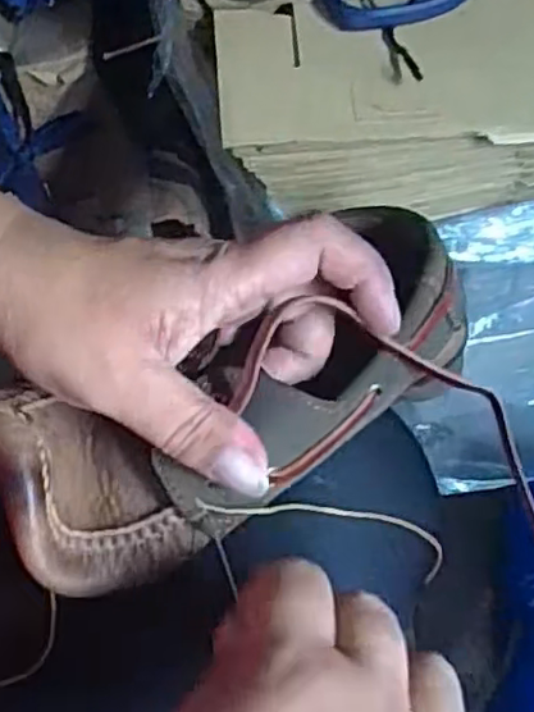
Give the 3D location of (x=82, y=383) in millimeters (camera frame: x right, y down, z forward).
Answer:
(-58, 8, 256)

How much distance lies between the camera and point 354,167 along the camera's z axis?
373 millimetres

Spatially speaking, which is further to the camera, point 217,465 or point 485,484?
point 485,484

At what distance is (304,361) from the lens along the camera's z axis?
0.973 ft

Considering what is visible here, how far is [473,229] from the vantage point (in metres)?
0.396

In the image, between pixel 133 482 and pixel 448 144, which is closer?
pixel 133 482

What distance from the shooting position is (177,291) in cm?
26.0

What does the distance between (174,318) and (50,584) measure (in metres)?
0.089

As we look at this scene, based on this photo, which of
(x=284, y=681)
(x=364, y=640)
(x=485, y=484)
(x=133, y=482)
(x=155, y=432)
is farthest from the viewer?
(x=485, y=484)

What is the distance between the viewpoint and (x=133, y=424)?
0.259m

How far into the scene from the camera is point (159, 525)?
0.275m

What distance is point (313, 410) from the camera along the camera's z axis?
0.275 meters

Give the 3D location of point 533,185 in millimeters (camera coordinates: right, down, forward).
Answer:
(126, -82, 390)

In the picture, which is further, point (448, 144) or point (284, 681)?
point (448, 144)

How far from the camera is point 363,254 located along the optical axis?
266 mm

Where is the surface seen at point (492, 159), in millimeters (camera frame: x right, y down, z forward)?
(103, -91, 377)

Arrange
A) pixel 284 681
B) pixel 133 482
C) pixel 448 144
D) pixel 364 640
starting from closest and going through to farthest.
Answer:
pixel 284 681 → pixel 364 640 → pixel 133 482 → pixel 448 144

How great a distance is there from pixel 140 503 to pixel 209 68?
22.8cm

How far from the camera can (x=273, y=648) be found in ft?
0.667

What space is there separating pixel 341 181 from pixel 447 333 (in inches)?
4.19

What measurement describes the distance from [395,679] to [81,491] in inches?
4.96

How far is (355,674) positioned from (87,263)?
0.144 m

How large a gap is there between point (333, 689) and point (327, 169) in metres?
0.241
